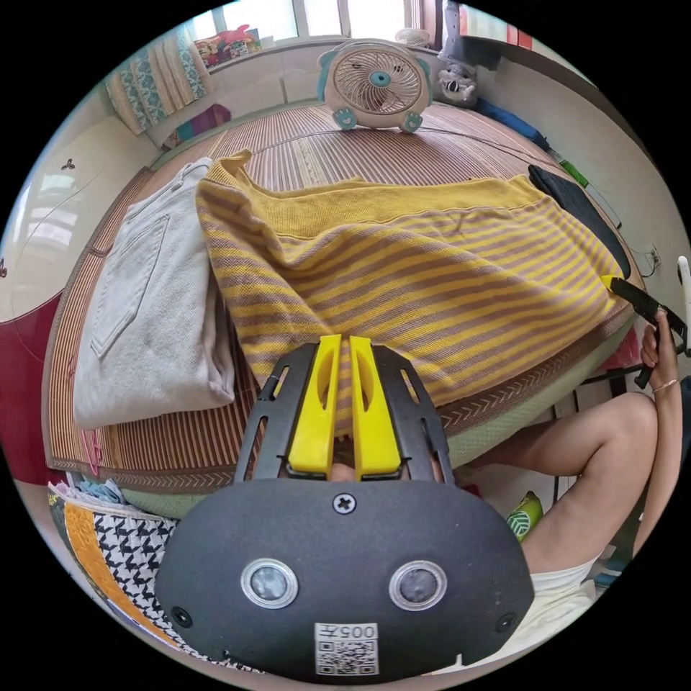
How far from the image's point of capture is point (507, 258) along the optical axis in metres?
0.190

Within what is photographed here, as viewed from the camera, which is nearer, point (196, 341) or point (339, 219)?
point (196, 341)

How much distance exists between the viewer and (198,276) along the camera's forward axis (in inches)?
4.87

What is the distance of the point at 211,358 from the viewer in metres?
0.128

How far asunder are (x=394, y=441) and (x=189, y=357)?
132 millimetres

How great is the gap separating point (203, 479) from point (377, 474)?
9.27 inches

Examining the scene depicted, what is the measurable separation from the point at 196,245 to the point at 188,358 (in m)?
0.097

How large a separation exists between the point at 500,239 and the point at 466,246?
65mm

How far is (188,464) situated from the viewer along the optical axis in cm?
17.4

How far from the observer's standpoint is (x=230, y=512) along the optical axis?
0.040 m

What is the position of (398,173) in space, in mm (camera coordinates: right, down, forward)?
(84, -298, 257)

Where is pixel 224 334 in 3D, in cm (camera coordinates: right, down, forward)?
(-11.1, -1.5, 16.1)

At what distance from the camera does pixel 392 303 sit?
0.174 m

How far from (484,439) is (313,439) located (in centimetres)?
20.3

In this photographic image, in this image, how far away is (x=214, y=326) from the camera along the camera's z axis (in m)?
0.137

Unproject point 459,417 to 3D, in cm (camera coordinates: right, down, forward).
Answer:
(11.3, 6.8, 18.3)

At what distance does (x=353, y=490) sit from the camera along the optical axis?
0.163 feet

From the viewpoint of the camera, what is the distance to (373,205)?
0.696 ft

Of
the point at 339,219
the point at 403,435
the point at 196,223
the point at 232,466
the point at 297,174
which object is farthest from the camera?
the point at 297,174

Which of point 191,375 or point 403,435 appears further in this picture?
point 191,375

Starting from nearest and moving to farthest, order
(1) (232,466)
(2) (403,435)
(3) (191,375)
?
(2) (403,435), (3) (191,375), (1) (232,466)

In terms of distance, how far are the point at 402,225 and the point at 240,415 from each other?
0.269 metres

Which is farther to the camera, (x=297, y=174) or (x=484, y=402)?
(x=297, y=174)
